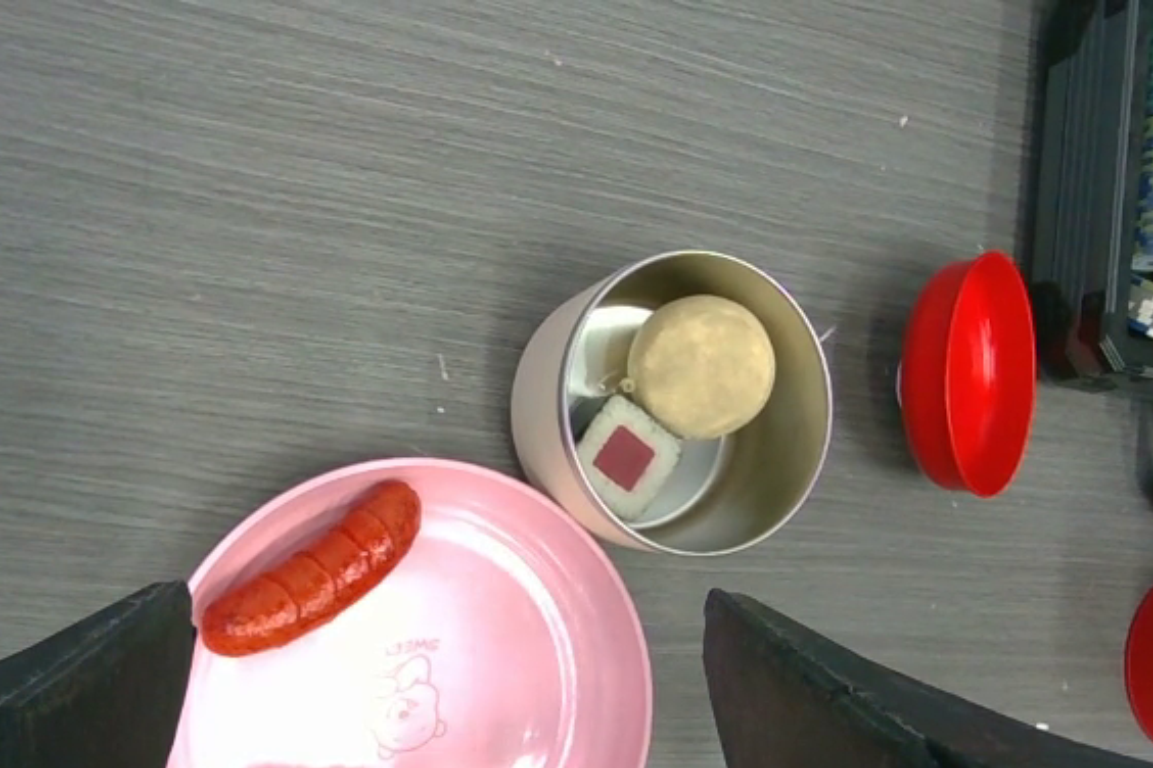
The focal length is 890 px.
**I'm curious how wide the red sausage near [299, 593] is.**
about 1.0 in

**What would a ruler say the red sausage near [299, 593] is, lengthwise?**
about 3.6 in

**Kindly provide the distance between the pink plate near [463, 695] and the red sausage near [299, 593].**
about 3.4 in

